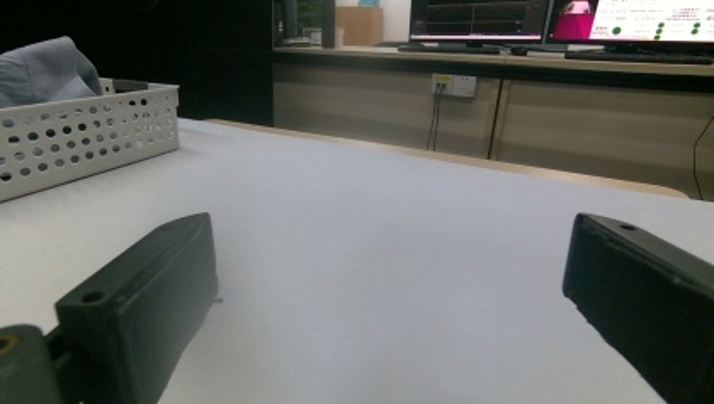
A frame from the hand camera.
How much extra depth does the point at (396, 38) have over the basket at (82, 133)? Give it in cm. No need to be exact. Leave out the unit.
172
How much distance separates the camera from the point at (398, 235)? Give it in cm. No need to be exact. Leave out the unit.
30
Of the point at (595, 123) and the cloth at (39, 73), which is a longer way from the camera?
point at (595, 123)
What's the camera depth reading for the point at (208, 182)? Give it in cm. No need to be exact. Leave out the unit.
40
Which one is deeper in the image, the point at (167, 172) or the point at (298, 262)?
point at (167, 172)
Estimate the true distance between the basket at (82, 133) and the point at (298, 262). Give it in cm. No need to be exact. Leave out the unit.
30
